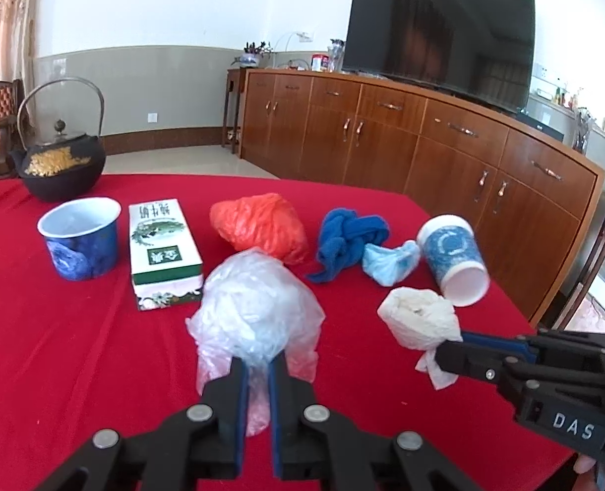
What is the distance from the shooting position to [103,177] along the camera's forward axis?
0.442 m

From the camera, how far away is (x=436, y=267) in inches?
11.58

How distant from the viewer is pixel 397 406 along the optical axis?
17.1cm

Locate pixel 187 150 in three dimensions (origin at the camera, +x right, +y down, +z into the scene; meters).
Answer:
(-0.992, -0.870, 2.470)

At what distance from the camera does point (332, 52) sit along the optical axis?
5.862 ft

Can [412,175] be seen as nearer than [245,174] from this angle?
Yes

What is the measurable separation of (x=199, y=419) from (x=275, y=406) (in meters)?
0.022

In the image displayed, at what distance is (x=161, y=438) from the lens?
54mm

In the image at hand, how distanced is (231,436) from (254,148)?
7.637 ft

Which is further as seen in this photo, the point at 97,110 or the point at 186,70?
the point at 186,70

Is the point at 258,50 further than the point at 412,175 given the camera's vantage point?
Yes

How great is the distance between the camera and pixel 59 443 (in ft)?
0.313

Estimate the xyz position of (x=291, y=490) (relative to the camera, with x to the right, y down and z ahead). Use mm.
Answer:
(0, 120, 114)

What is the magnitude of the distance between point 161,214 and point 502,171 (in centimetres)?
114.7

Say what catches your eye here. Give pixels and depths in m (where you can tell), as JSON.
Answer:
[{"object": "black iron kettle", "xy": [60, 168], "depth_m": 0.304}, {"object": "bunched orange plastic bag", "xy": [261, 225], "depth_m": 0.250}, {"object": "small pale-blue wad", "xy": [390, 262], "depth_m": 0.271}, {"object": "upright blue paper bowl", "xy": [80, 243], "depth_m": 0.195}, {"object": "green-and-white carton", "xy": [161, 247], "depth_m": 0.216}, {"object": "clear plastic bag", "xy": [256, 307]}]

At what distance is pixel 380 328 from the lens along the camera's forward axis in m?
0.235

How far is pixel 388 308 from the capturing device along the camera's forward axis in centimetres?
16.9

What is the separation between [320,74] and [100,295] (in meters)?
1.705
